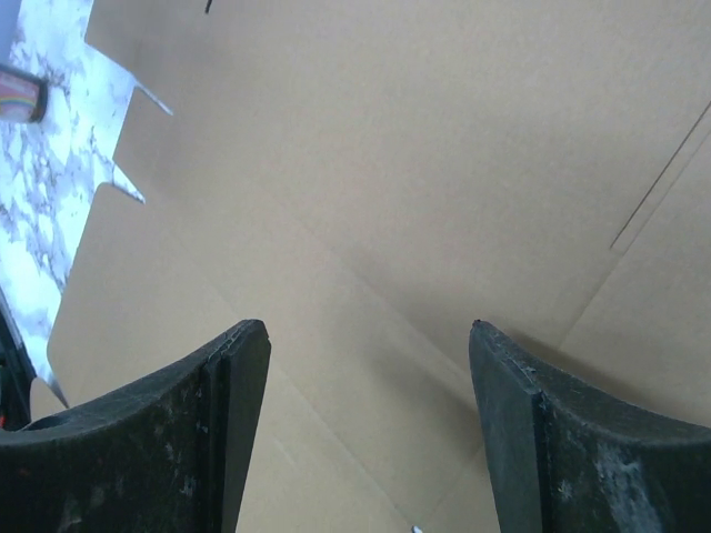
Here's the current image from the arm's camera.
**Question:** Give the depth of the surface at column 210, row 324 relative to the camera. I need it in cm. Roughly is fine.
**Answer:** That's 26 centimeters.

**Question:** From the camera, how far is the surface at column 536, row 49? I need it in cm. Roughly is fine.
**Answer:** Approximately 15 centimeters.

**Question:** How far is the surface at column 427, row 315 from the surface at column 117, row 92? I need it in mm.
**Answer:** About 301 millimeters apart.

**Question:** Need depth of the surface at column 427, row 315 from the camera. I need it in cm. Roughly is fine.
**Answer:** It's about 17 centimeters away.

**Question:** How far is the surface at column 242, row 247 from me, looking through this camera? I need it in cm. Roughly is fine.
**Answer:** The depth is 25 centimeters.

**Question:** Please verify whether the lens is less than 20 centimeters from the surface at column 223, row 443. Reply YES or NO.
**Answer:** YES

